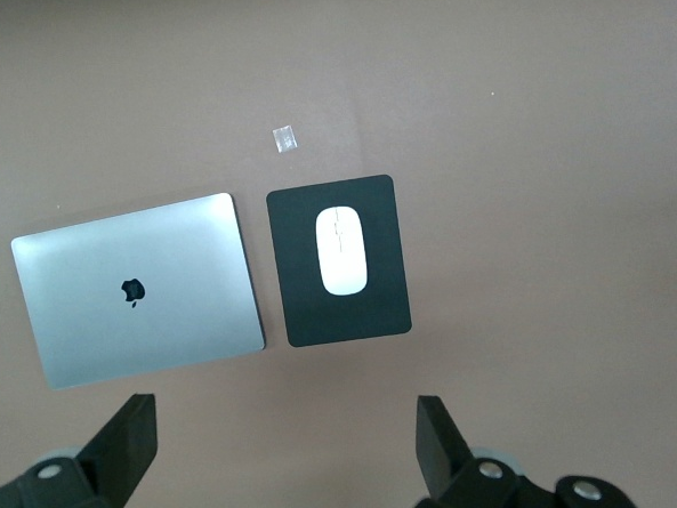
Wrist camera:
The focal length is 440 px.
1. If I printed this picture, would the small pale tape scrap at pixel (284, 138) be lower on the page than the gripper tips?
no
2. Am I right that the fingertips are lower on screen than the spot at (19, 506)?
no
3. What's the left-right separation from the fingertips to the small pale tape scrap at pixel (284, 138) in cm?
left by 2.9
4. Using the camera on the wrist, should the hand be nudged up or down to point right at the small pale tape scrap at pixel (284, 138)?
up
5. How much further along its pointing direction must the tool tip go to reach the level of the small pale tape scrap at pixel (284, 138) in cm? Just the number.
41.2
